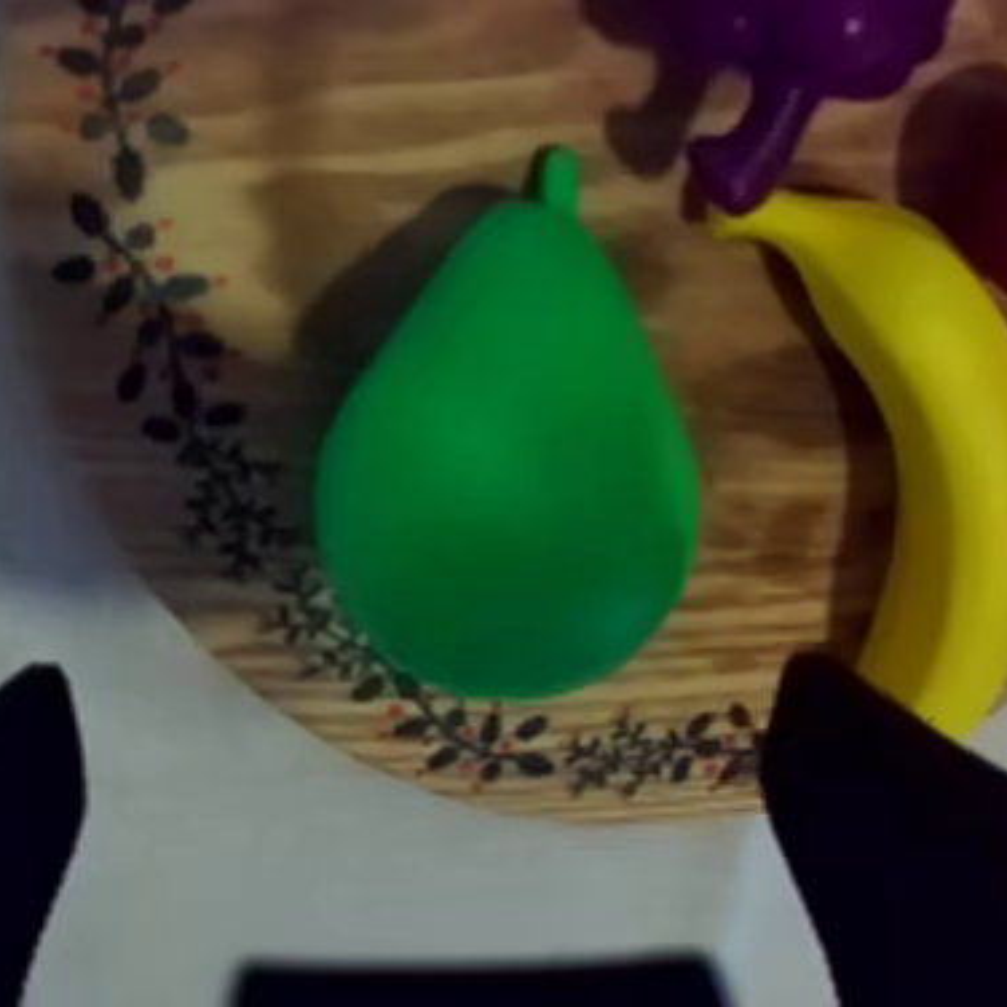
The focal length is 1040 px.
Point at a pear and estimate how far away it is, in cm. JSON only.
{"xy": [510, 480], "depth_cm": 16.3}
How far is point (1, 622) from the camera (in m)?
0.21
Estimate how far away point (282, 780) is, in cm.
23.9
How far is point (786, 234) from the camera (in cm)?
18.7
